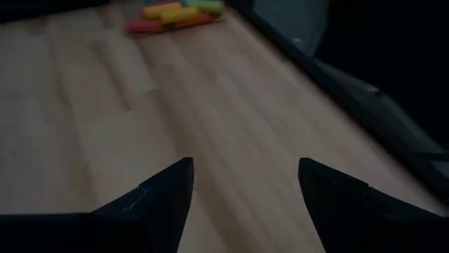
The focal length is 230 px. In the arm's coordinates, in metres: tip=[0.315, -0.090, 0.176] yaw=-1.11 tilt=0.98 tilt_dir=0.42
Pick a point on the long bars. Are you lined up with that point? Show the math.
Long bars: pixel (172, 14)
Spot straight below the gripper: (225, 238)
Error right in the image ≈ -0.112 m
Error up in the image ≈ 0.407 m
Image right, in the arm's axes = (cos(yaw), sin(yaw)) = (cos(-1.11), sin(-1.11)) = (0.445, -0.896)
Image up, in the arm's axes = (-sin(yaw), cos(yaw)) = (0.896, 0.445)
Move = error right × image right + error up × image up = -0.112 × (0.445, -0.896) + 0.407 × (0.896, 0.445) = (0.315, 0.281) m
Target = tip + move = (0.315, -0.090) + (0.315, 0.281) = (0.630, 0.191) m
Distance to move = √(0.315² + 0.281²) = 0.422 m
Lined up (within 0.02 m)? 0.422 ≥ 0.02, so no
